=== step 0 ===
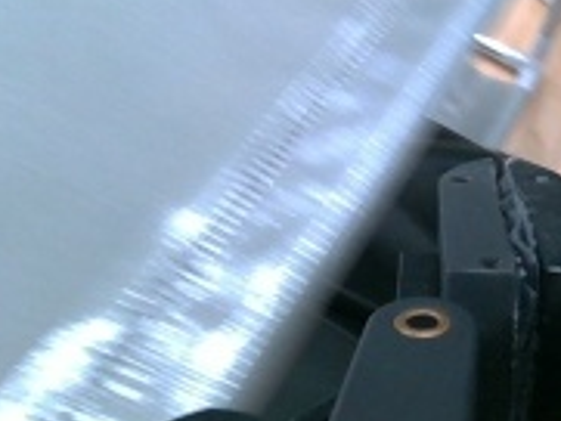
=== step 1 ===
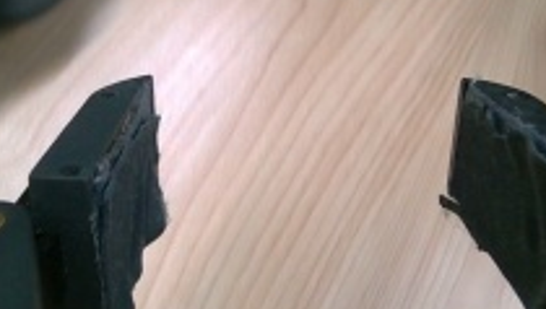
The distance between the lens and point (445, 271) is 23.8 centimetres.
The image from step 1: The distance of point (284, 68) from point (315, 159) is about 4.5 centimetres.
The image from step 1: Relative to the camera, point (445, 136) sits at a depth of 26.4 centimetres.
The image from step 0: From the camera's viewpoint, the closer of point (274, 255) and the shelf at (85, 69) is point (274, 255).
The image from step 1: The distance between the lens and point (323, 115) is 24.9 centimetres.
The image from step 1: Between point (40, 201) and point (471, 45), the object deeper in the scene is point (471, 45).
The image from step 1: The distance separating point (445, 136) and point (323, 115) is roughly 6.0 centimetres.
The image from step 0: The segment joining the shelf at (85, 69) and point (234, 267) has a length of 5.9 centimetres.
